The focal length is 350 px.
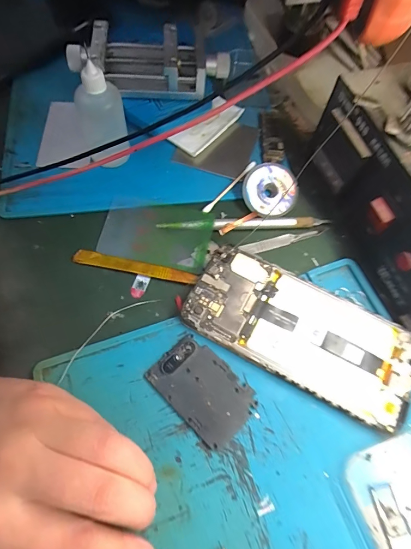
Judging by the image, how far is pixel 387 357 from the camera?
240mm

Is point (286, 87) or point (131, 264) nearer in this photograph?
point (131, 264)

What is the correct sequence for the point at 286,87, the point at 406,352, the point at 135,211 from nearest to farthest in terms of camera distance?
the point at 406,352, the point at 135,211, the point at 286,87

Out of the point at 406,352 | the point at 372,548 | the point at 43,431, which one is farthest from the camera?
the point at 406,352

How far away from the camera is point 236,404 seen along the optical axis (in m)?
0.230

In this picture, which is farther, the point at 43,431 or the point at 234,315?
the point at 234,315

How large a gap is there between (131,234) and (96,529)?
0.638ft

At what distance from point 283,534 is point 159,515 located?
0.237 ft

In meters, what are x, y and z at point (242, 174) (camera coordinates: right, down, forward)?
(0.033, -0.087, 0.309)

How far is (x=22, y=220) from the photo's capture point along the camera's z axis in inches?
11.35

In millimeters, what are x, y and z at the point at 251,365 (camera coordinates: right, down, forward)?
(31, 63, 242)

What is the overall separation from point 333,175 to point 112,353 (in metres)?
0.212

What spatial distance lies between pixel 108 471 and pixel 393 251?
0.221 meters

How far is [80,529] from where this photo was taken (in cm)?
17.2

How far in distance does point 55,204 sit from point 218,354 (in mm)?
183

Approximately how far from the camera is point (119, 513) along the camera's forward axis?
0.167 meters

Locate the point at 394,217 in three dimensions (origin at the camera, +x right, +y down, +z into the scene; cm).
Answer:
(12.5, -3.8, 23.4)

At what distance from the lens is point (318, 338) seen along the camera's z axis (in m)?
0.242

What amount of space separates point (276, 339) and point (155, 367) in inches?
3.33

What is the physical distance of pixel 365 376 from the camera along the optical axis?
0.232 metres

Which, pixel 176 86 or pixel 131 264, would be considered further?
pixel 176 86

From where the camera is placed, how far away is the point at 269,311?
252 millimetres

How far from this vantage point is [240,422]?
227 mm
